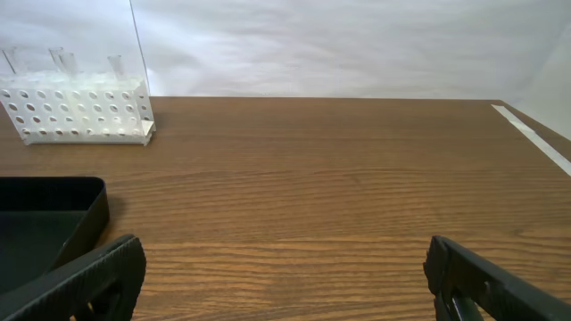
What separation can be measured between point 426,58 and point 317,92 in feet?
0.770

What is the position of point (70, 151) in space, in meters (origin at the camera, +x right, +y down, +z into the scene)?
(-0.317, -0.018, 0.424)

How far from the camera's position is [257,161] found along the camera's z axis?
1.393ft

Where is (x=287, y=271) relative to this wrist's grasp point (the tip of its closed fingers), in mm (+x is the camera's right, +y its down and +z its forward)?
(2, 75, 181)

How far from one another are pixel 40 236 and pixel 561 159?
2.397ft

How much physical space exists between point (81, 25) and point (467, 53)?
740mm

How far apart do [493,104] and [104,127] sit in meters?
0.774

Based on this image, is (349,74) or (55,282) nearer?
(55,282)

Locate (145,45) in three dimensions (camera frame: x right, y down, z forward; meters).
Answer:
(-0.259, -0.220, 0.536)

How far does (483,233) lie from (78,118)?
1.818 ft

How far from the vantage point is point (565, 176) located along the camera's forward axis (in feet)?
1.424

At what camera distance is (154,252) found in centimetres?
28.8

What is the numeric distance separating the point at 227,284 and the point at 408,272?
174 millimetres

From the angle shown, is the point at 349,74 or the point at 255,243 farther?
the point at 349,74

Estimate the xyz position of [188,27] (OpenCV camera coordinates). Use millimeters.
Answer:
(-176, -247, 525)

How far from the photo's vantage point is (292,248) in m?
0.302

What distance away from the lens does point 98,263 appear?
7.6cm

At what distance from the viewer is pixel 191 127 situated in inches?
19.51

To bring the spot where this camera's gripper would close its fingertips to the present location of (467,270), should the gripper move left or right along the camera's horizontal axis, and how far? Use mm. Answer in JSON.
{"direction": "right", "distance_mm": 46}

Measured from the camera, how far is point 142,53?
1.787ft

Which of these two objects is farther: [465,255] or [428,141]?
[428,141]

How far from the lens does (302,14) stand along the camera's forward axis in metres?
0.529

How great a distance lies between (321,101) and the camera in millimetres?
614

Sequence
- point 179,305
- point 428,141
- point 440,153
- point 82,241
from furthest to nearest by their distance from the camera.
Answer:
point 428,141 > point 440,153 > point 82,241 > point 179,305

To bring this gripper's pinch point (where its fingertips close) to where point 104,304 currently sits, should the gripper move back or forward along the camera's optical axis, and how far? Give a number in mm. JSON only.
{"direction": "back", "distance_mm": 20}

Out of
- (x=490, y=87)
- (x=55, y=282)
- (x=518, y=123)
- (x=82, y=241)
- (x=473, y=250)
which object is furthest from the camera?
(x=490, y=87)

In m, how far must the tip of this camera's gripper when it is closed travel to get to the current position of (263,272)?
0.195
